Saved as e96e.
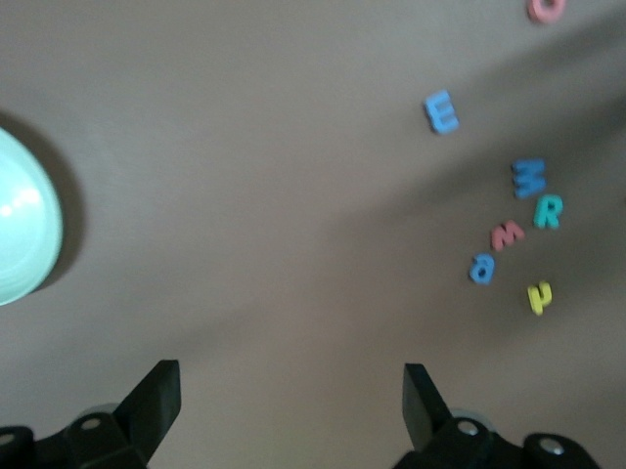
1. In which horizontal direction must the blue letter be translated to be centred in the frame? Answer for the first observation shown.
left
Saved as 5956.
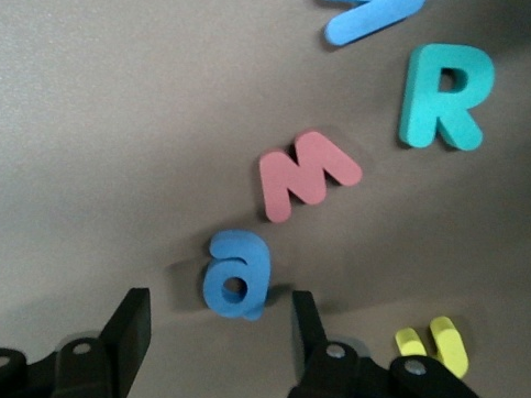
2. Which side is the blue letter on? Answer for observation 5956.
right
